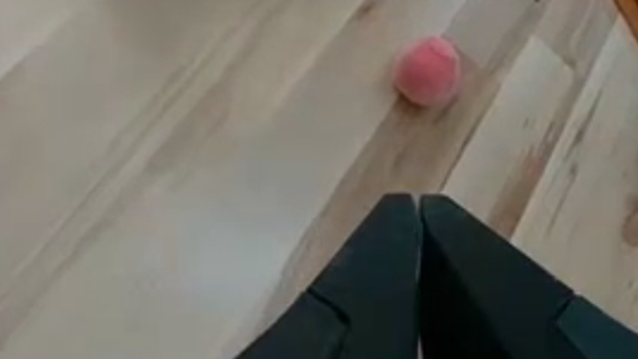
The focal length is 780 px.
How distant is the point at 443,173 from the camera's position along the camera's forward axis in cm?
38.3

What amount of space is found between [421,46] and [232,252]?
135mm

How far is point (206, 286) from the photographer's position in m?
0.32

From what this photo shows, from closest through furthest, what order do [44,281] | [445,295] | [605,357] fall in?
[605,357] → [445,295] → [44,281]

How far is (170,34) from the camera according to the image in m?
0.34

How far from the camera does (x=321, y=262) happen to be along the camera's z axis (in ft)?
1.12

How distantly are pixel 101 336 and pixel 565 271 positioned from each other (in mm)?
230

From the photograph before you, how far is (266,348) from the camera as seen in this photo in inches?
2.59

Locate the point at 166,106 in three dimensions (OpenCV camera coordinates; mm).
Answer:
(-65, -31, 332)

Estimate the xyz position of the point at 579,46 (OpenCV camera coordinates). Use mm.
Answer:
(158, -80, 456)

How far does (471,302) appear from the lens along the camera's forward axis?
7.5 cm

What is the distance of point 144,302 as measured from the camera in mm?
306

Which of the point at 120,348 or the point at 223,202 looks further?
the point at 223,202

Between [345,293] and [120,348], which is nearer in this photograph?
[345,293]

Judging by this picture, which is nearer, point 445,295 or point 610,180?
point 445,295

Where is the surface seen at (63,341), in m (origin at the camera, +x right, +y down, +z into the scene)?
(-0.092, 0.057, 0.290)

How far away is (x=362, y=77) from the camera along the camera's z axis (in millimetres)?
380

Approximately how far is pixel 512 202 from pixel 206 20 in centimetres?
17.8

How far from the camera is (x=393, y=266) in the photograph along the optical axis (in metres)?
0.08

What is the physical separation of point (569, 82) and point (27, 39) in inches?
11.53

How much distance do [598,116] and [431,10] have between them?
0.12m

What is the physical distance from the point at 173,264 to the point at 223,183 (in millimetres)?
41

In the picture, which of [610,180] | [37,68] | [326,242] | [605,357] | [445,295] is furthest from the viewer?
[610,180]
